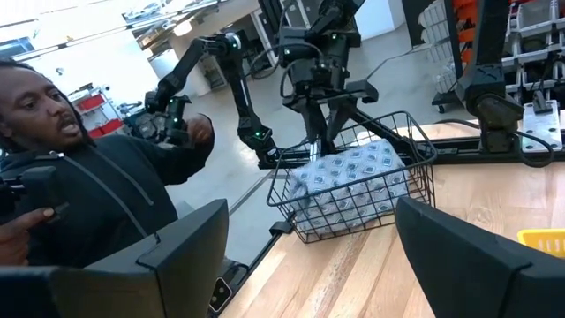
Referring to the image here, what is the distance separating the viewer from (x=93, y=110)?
4153 millimetres

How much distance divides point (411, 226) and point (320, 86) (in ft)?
1.442

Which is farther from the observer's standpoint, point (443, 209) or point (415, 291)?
point (443, 209)

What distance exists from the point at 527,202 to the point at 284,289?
0.414m

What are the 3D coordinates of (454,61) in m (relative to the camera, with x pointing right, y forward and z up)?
(1.667, 2.769, 0.977)

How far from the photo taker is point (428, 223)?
0.085m

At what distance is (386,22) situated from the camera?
4.416 m

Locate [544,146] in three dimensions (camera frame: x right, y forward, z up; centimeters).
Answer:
(46.4, 50.3, 2.7)

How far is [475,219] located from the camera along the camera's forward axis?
454 mm

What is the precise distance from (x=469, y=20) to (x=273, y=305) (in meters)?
3.269

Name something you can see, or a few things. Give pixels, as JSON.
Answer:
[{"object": "person", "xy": [71, 185]}]

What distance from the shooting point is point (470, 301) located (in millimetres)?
69

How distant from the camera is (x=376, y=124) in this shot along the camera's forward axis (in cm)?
65.8

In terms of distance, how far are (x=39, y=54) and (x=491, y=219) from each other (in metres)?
5.562

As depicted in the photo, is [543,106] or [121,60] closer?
[543,106]

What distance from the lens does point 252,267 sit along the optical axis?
1.864 feet

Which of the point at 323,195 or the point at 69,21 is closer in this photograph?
the point at 323,195

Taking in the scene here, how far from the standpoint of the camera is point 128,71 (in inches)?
179.35
